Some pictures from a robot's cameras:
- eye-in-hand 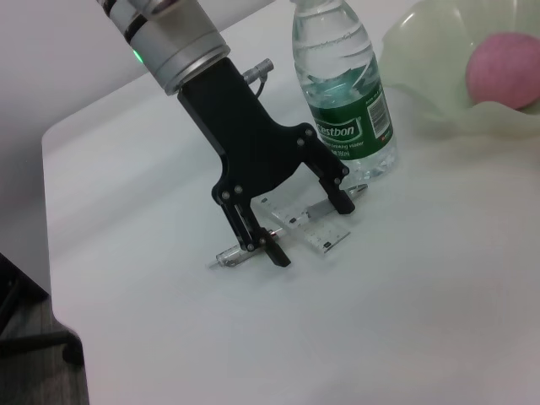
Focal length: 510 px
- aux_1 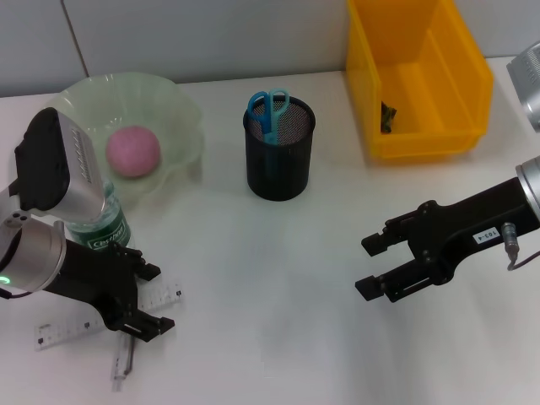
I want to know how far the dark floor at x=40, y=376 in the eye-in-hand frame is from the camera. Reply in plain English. It's about 136.9cm away.
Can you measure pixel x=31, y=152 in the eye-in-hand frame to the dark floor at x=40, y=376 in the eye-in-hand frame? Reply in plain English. approx 85.0cm
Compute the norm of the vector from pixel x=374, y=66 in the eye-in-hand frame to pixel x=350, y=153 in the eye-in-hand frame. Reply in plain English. About 6.9cm, straight-line.
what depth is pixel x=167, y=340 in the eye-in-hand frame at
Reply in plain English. Estimated at 38.5cm.
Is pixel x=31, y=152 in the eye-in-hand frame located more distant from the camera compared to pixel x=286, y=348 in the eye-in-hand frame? Yes.
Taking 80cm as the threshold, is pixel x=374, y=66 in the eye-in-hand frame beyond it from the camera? No.
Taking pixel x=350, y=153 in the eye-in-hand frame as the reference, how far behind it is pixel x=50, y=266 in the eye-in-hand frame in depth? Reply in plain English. 10.2cm.
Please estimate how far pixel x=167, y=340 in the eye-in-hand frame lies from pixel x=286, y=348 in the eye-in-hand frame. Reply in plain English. I get 9.8cm.
